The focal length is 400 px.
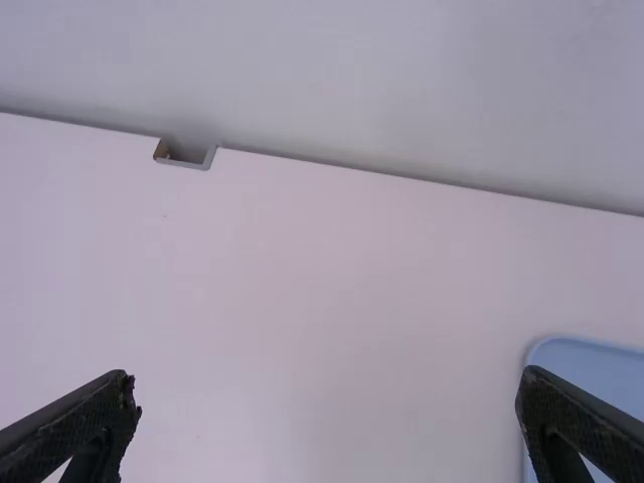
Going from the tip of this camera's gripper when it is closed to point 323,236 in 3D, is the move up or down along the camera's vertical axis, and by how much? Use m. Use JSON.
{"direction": "up", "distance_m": 0.044}

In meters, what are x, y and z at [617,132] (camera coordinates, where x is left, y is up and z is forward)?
(-0.255, 0.099, 0.338)

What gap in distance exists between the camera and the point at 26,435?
0.06 meters

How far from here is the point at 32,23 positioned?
0.36 m

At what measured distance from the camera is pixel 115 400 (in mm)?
87

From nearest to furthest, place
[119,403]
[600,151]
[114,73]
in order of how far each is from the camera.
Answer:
[119,403] < [600,151] < [114,73]

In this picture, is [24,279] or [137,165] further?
[137,165]

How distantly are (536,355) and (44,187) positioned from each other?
50.8 centimetres

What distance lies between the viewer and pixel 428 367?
0.34 meters

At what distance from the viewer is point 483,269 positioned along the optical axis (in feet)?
1.24

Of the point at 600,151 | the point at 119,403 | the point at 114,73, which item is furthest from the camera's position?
the point at 114,73

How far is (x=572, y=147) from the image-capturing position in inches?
14.31

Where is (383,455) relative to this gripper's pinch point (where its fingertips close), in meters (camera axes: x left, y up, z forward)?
(-0.048, -0.132, 0.217)

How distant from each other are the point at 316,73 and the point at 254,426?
1.000ft

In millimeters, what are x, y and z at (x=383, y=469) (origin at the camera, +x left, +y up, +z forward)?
(-48, -176, 308)

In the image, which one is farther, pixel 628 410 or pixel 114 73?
pixel 114 73

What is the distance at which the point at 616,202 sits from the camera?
418 mm

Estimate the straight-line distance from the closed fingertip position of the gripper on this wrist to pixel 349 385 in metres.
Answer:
0.25

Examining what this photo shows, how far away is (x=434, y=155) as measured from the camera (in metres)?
0.41

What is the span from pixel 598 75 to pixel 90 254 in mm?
464

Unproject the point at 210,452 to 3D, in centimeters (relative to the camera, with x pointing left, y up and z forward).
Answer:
(9.0, -16.4, 31.2)

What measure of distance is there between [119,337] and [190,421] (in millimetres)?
99

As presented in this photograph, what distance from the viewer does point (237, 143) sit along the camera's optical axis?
0.46 metres

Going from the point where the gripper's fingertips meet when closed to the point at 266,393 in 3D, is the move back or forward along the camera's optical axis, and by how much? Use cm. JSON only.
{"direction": "forward", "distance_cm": 23.5}

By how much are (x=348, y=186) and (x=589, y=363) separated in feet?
0.89

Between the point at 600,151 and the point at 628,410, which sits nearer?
the point at 628,410

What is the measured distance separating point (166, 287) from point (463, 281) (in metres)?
0.28
